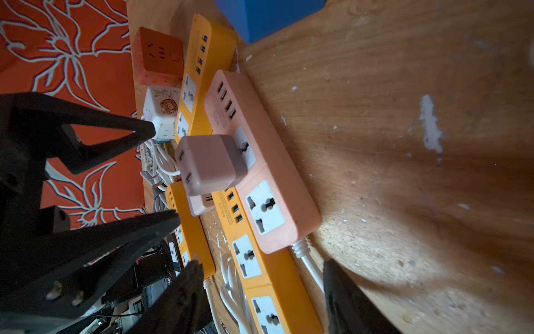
Should you shift left or right to be lined up with the orange cube socket near (156, 49)?
Answer: left
What is the separation between the fingertips and the pink power strip near (280, 209)?
Answer: 4.7 cm
Estimate the distance from the camera to the orange cube socket near (156, 49).
Answer: 28.1 cm
